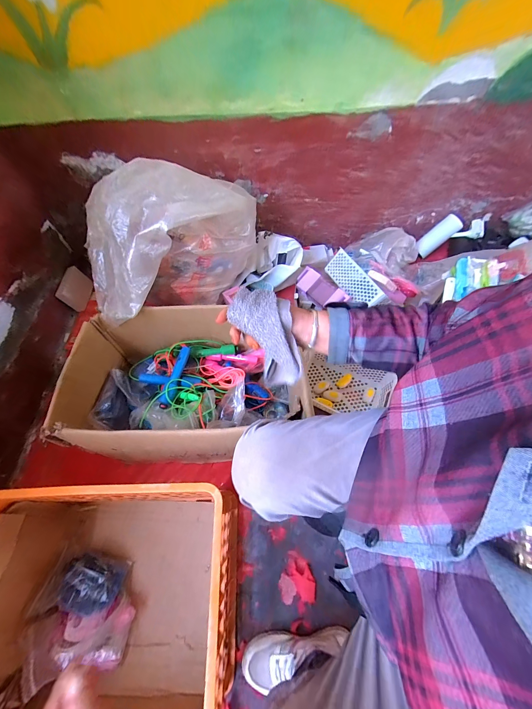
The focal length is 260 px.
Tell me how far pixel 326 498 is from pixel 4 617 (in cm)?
77.7

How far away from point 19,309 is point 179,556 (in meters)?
0.91

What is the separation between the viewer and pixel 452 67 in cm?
70.4

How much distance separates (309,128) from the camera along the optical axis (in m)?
0.81

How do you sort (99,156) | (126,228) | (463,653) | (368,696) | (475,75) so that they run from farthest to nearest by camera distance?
(99,156), (475,75), (126,228), (368,696), (463,653)

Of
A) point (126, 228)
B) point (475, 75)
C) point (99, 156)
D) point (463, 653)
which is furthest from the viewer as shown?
point (99, 156)

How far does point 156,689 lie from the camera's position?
0.54 m

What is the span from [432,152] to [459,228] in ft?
1.21

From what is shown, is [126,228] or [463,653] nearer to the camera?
[463,653]

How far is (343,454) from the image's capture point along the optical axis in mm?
354

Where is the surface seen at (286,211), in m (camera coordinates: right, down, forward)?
(0.082, -0.584, 1.052)

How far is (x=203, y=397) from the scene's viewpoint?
682 mm

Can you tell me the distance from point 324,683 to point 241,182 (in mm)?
1224

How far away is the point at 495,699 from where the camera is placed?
15.3 cm

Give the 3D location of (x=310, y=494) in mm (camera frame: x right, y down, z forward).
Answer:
(59, 185, 341)

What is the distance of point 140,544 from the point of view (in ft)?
2.19

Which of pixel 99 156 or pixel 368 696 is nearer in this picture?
pixel 368 696

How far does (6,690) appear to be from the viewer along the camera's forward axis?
507 mm

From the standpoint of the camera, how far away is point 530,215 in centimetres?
108.4

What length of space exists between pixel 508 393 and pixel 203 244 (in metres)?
0.72

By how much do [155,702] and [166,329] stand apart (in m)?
0.81

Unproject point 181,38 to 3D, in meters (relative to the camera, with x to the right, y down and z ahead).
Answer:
(-0.272, -1.014, 0.827)

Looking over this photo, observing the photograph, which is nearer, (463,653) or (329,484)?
(463,653)
